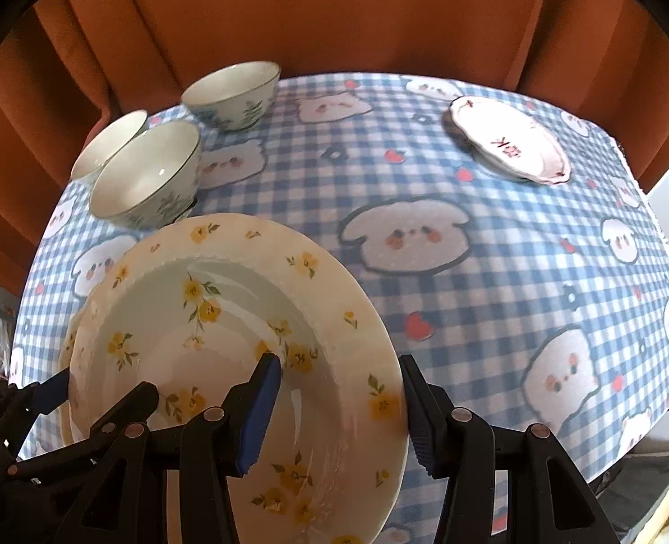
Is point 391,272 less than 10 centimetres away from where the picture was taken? no
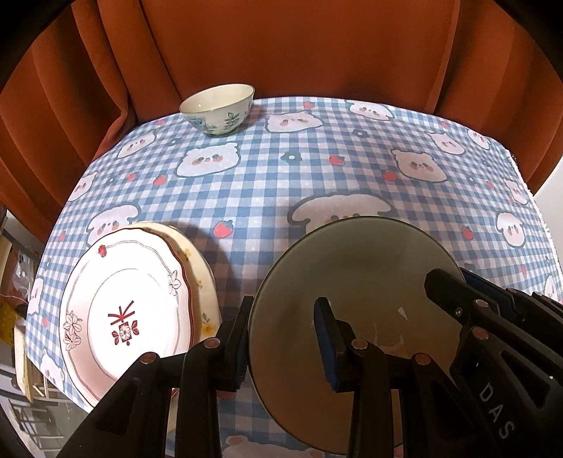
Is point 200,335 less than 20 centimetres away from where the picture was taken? yes
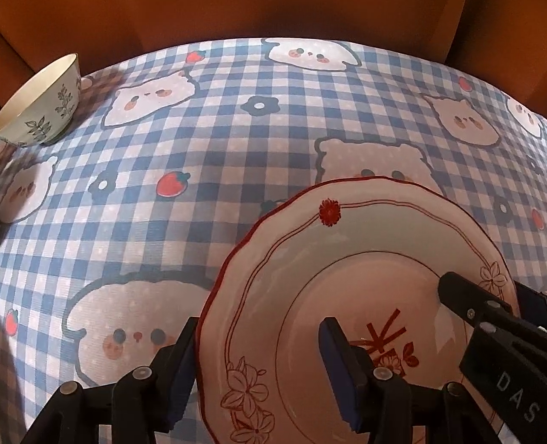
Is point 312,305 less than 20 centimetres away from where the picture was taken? yes
